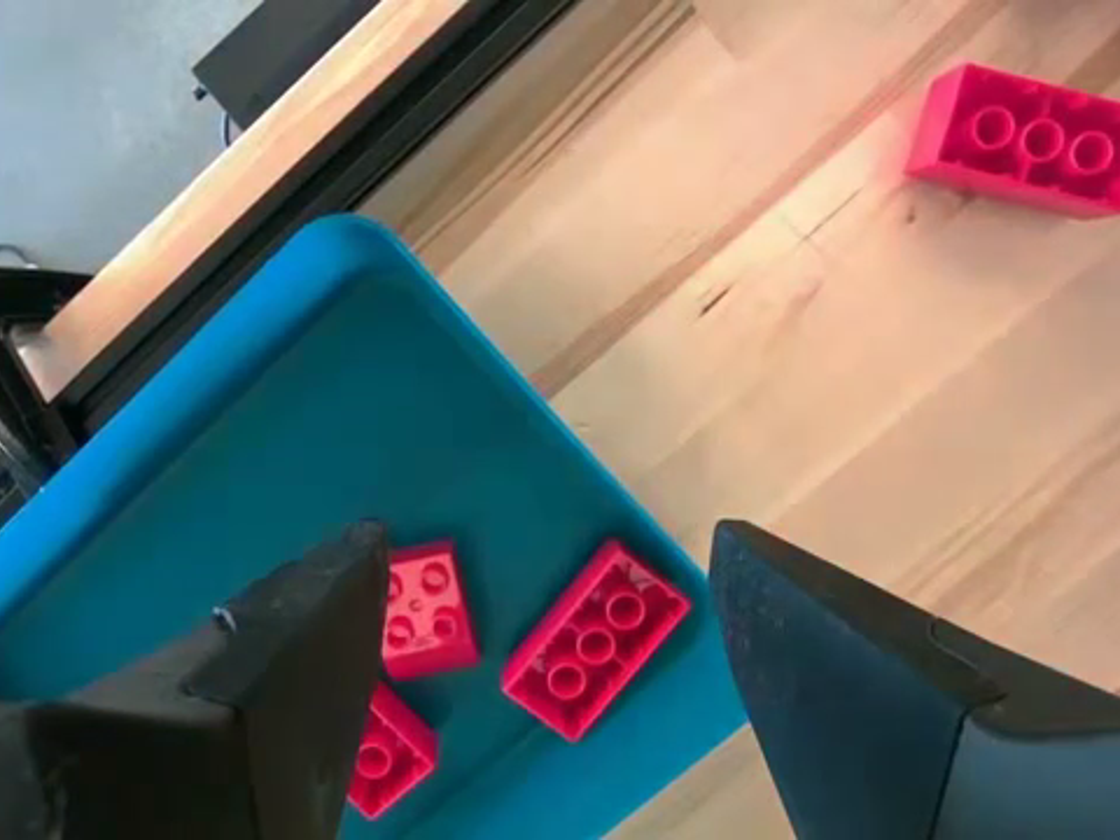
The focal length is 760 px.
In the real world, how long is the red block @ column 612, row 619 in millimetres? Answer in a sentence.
The estimated length of the red block @ column 612, row 619 is 65 mm.
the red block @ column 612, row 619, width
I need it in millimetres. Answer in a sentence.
A gripper closing on the red block @ column 612, row 619 needs an opening of about 37 mm.
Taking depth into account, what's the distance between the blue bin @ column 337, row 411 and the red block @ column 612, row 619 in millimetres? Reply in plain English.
Straight-line distance, the blue bin @ column 337, row 411 to the red block @ column 612, row 619: 122 mm.
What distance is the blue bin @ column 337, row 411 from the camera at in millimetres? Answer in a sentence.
The depth at the blue bin @ column 337, row 411 is 274 mm.
